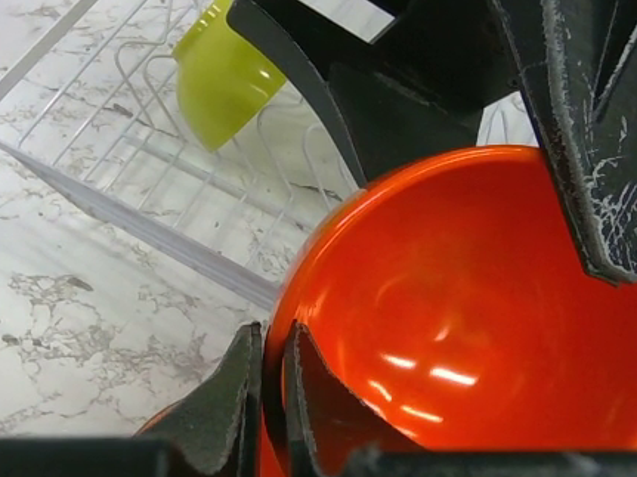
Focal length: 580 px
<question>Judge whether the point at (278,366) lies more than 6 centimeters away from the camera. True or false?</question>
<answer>True.</answer>
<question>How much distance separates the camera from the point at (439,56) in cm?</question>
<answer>20.5 centimeters.</answer>
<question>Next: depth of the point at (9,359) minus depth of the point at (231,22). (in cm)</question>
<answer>16.1 centimeters.</answer>
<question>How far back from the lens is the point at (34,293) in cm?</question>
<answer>38.8 centimeters.</answer>
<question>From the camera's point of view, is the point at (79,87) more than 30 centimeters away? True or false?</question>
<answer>True.</answer>
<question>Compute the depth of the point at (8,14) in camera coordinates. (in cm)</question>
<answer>51.0 centimeters.</answer>
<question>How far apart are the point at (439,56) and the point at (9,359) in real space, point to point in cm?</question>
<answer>32.8 centimeters.</answer>
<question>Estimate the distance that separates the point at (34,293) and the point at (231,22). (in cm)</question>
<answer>27.2 centimeters.</answer>
